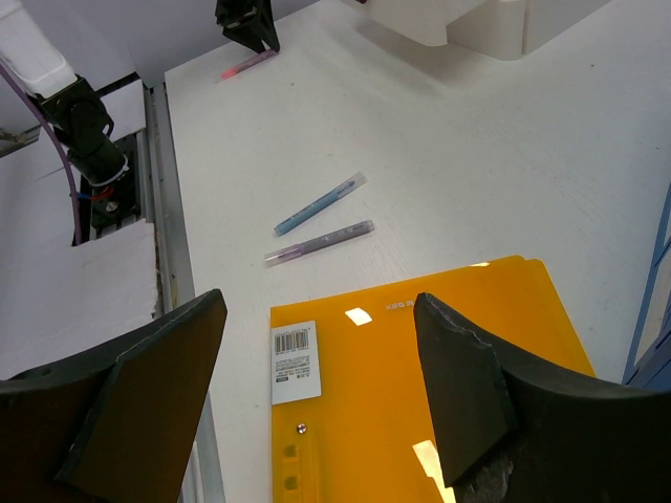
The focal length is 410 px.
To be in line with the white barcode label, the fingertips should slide 28mm to the left.
